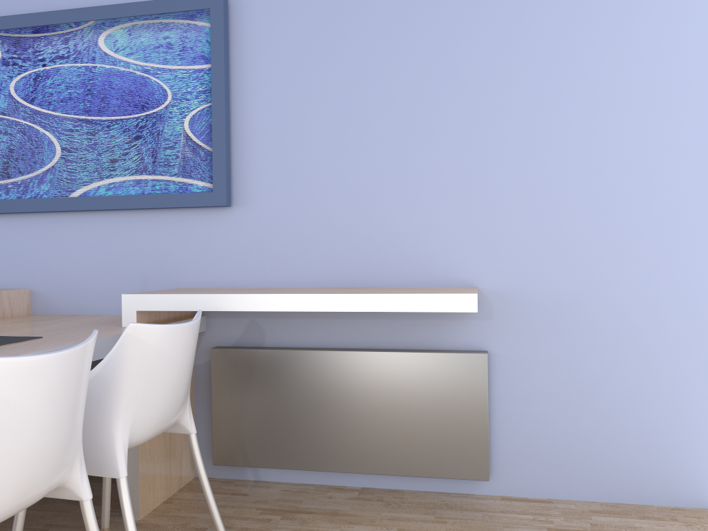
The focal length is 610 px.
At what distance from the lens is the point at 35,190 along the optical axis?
9.16ft

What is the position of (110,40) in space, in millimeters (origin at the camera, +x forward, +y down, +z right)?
(2706, -993, -1073)

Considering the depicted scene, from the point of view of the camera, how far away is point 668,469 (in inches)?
92.0

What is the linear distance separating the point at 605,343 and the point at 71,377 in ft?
6.22

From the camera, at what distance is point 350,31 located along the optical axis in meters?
2.56

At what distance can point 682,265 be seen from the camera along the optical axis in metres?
2.32

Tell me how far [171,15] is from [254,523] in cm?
210

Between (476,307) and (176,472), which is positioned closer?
(476,307)

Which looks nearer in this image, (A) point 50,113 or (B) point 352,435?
(B) point 352,435

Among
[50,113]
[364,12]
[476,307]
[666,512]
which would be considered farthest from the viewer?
[50,113]

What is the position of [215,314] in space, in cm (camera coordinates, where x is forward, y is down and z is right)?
(270, 22, -61)

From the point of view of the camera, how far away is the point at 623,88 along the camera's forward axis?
235 centimetres

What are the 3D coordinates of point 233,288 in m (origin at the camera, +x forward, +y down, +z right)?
(2.61, 0.10, -0.51)

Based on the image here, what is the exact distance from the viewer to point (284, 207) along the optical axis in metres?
2.63

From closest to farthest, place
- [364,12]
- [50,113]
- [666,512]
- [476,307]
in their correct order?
[476,307] → [666,512] → [364,12] → [50,113]

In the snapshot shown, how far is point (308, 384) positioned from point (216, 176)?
3.15 ft

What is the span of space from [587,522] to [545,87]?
1.64 meters

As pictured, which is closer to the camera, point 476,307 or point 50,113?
point 476,307

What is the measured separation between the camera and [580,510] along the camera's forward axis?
2.31m

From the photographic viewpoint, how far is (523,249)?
2.43 m

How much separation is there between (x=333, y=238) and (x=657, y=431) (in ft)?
4.83

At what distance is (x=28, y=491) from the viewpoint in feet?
4.31

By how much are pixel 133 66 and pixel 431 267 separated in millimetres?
1569
